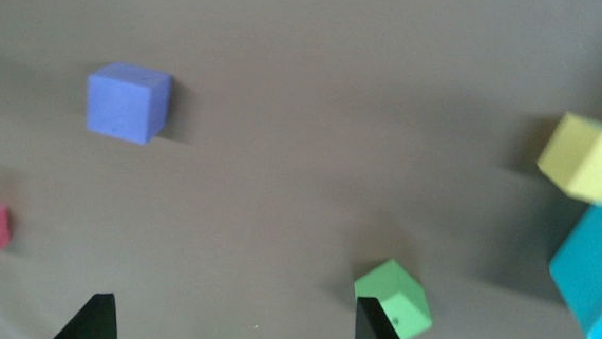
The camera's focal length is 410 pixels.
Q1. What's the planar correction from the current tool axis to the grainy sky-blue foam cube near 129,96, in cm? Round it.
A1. 12 left, 9 up

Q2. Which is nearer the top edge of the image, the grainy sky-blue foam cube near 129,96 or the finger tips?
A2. the grainy sky-blue foam cube near 129,96

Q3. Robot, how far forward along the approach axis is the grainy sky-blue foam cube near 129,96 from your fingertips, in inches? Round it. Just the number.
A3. 10

